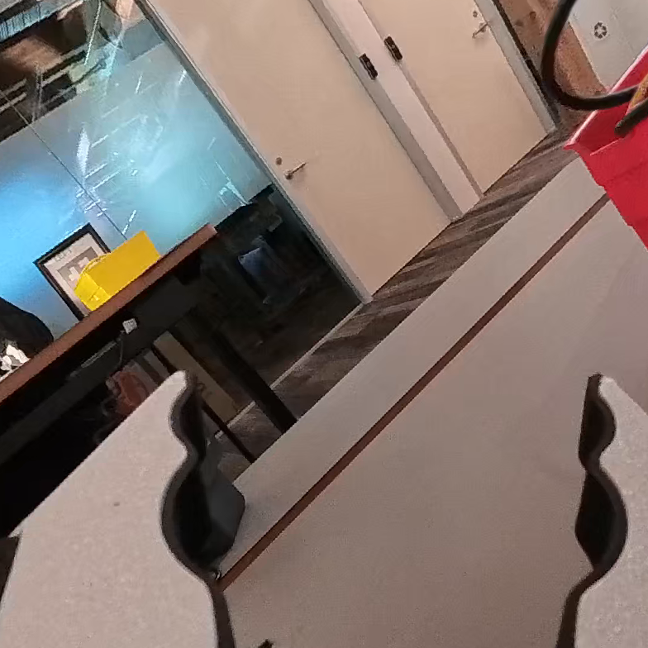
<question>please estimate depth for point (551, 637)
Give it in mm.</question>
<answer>202 mm</answer>
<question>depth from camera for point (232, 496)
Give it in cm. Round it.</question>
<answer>50 cm</answer>
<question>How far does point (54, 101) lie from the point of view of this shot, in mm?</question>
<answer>3959 mm</answer>
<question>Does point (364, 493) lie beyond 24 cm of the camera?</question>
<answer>Yes</answer>
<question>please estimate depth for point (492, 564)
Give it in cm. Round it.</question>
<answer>26 cm</answer>
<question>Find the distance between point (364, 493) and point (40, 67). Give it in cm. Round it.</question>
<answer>408 cm</answer>
